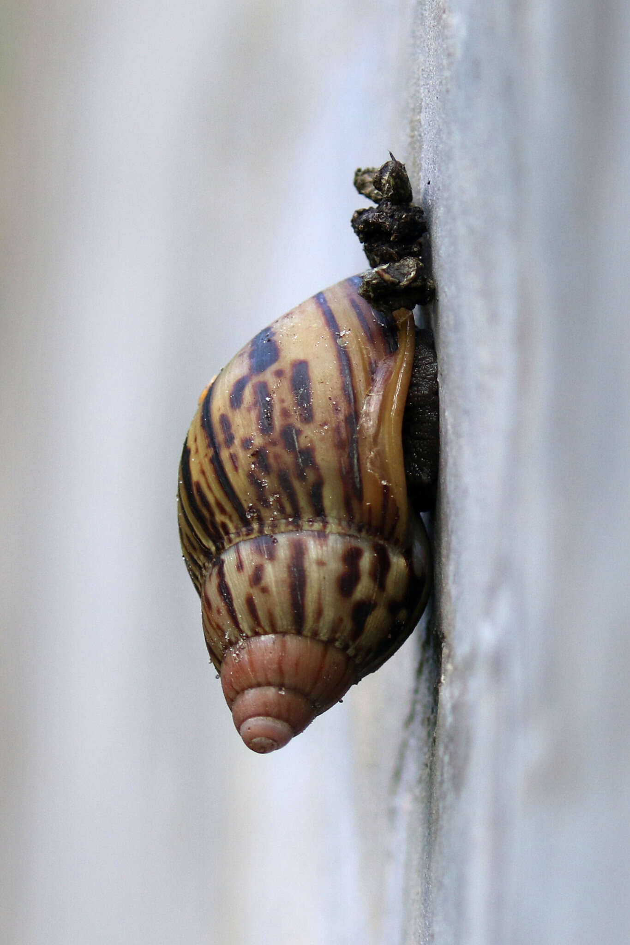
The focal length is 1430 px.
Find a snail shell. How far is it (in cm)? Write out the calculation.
Pixel: (303, 511)
Edges: (280, 745), (330, 288)
Span in pixels = sqrt((330 - 280)**2 + (745 - 288)**2) = 460 px
True span ~ 5.7 cm
Distance = focal length * true span / span in pixels = 1430 * 5.7 / 460 = 17.7 cm
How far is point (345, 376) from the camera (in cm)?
17.8
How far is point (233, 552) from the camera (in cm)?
18.0
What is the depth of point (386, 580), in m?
0.177
